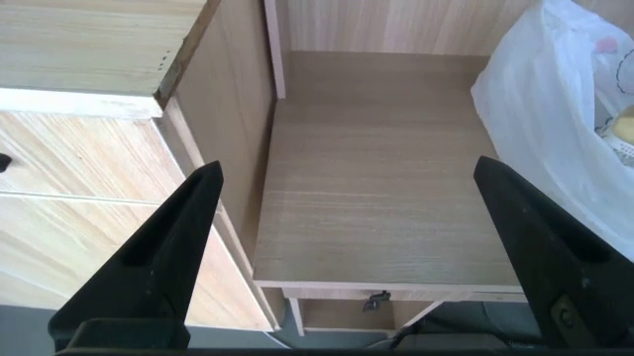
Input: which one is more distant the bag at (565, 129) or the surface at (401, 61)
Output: the surface at (401, 61)
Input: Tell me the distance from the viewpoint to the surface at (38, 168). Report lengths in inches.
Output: 12.0 in
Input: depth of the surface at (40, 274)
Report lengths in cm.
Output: 60.5 cm
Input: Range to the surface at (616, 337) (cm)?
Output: 7.0 cm
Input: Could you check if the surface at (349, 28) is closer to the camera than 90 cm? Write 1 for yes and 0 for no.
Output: 1
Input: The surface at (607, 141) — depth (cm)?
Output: 40.0 cm
